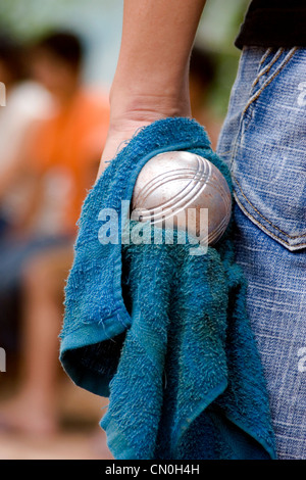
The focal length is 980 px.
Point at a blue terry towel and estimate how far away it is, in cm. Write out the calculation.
Position in the image: (164, 327)
Opposite edges: (124, 146), (195, 459)
Span in pixels = √((195 − 124)² + (459 − 146)²) = 321 px
Real span ≈ 23.6 cm
Distance = focal length × real span ÷ span in pixels = 980 × 23.6 ÷ 321 = 72.0 cm
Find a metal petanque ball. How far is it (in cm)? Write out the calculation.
Position in the image: (183, 193)
Opposite edges: (137, 178), (231, 210)
Span in pixels = √((231 − 137)² + (210 − 178)²) = 99 px
Real span ≈ 7.4 cm
Distance = focal length × real span ÷ span in pixels = 980 × 7.4 ÷ 99 = 73.3 cm
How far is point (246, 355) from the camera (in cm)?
74.8
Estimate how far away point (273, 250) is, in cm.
75.8
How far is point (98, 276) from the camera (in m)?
0.731
